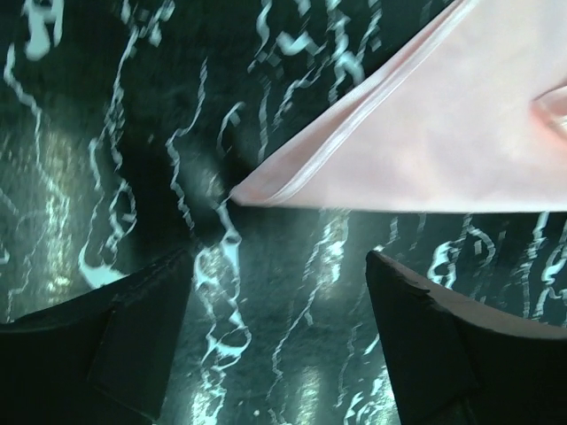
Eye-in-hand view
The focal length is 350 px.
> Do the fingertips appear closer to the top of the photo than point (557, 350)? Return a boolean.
true
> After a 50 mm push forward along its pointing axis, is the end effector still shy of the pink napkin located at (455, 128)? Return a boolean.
true
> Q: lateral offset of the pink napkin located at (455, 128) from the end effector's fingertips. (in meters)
0.11 m to the right
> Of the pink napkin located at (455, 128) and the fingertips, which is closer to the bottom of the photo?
the fingertips
